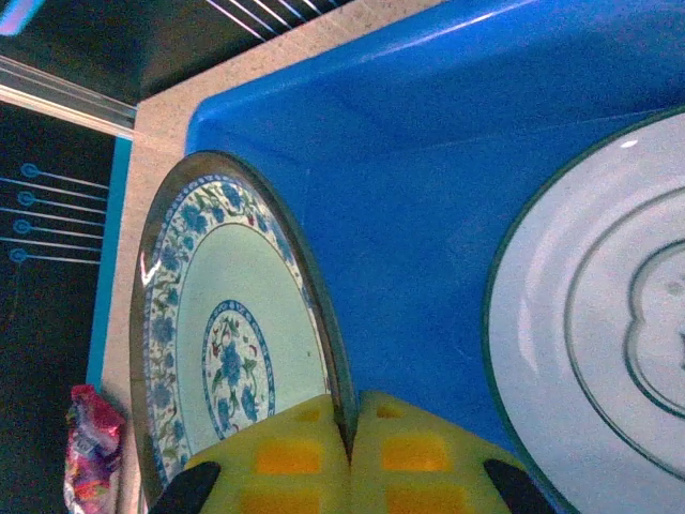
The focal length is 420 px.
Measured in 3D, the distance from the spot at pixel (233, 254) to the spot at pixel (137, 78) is 18.4 in.
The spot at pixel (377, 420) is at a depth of 3.0 in.
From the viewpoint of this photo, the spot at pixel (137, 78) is 19.9 in away.
